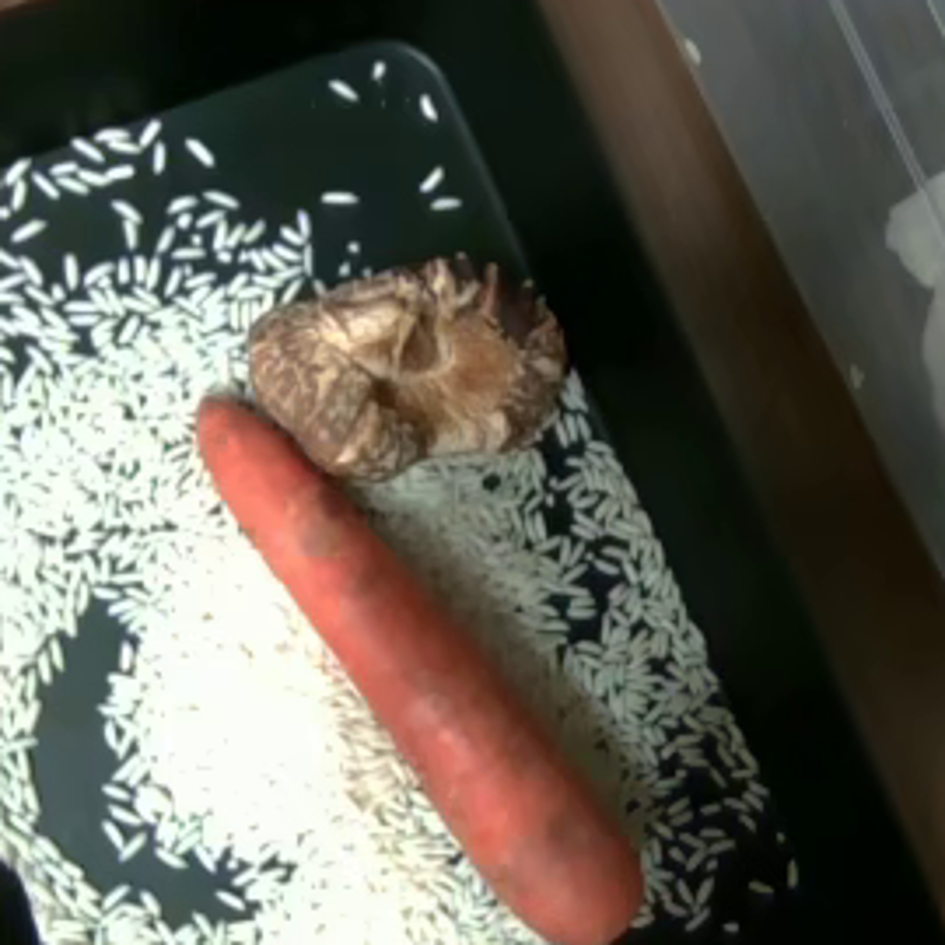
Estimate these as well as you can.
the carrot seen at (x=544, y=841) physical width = 23 mm
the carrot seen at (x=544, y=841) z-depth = 224 mm
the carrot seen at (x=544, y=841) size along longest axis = 135 mm
